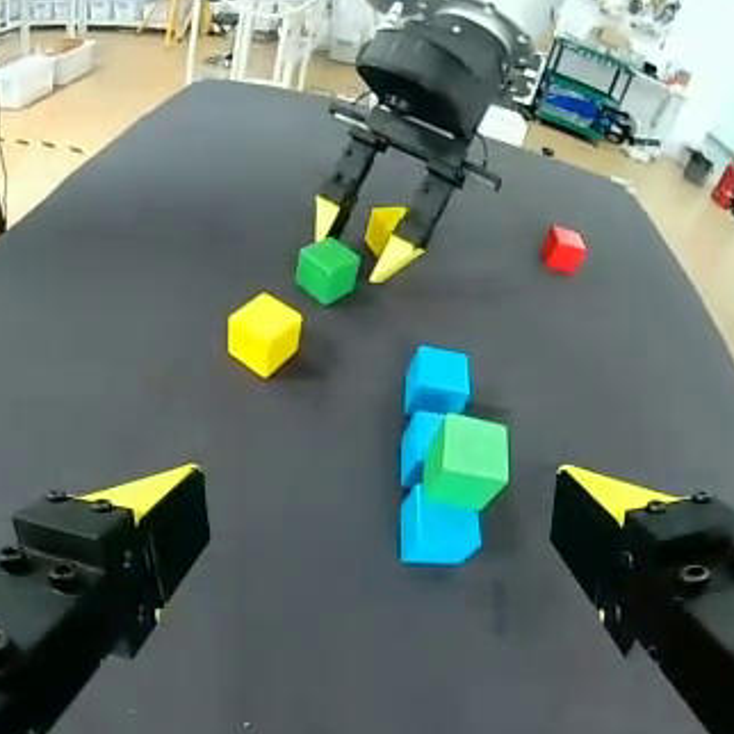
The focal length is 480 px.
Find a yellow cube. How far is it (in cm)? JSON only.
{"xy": [263, 331], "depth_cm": 25.4}
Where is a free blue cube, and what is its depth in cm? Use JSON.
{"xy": [436, 388], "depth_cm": 25.7}
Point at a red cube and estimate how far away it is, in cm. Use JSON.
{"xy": [561, 251], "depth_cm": 42.8}
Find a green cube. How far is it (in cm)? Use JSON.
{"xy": [466, 470], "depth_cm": 18.6}
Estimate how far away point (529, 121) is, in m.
3.645
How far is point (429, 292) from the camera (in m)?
0.366
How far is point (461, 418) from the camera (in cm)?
20.6
